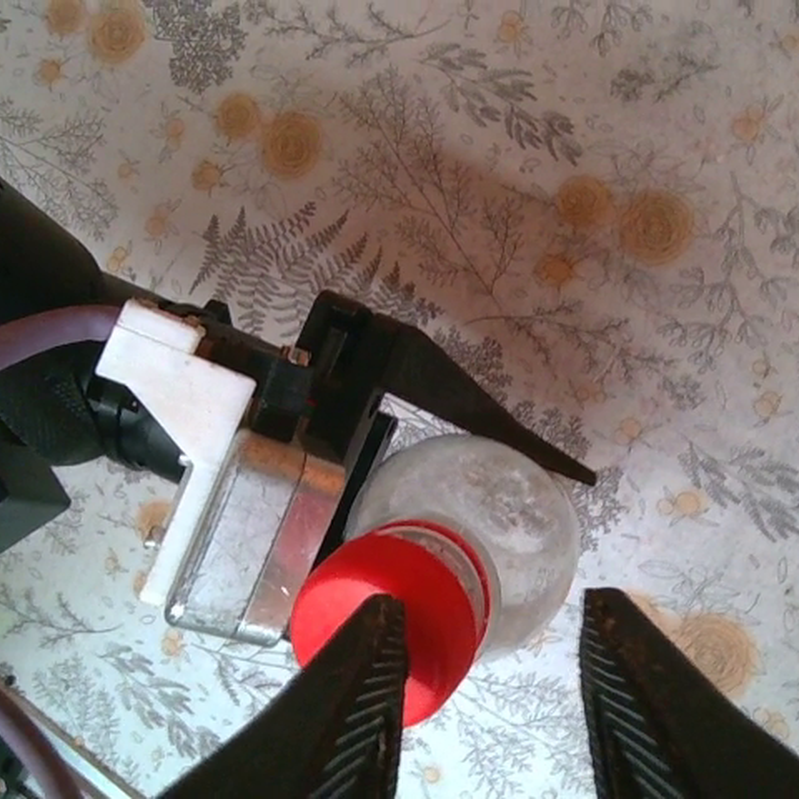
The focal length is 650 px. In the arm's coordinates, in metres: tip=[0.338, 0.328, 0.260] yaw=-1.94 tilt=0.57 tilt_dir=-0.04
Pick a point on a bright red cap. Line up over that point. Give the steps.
Bright red cap: at (430, 606)
Going straight down, the gripper lands at: (552, 545)
Gap right in the image ~ -0.011 m
Gap up in the image ~ 0.001 m
Image right, in the arm's axes = (cos(yaw), sin(yaw)) = (cos(-1.94), sin(-1.94)) = (-0.361, -0.933)
Image up, in the arm's axes = (-sin(yaw), cos(yaw)) = (0.933, -0.361)
Move = gap right * image right + gap up * image up = -0.011 * (-0.361, -0.933) + 0.001 * (0.933, -0.361) = (0.005, 0.010) m
Target = tip + move = (0.338, 0.328) + (0.005, 0.010) = (0.343, 0.338) m
Distance to move = sqrt(0.005**2 + 0.010**2) = 0.011 m
Lined up to begin with (within 0.02 m)? 0.011 < 0.02, so yes
